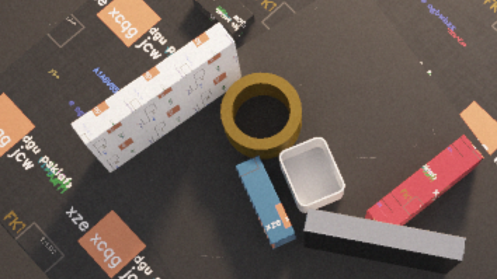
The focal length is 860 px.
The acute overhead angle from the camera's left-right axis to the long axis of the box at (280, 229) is 66 degrees.
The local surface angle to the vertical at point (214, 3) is 89 degrees.
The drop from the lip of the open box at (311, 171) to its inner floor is 4.1cm.
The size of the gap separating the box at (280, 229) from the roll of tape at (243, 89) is 0.6cm.
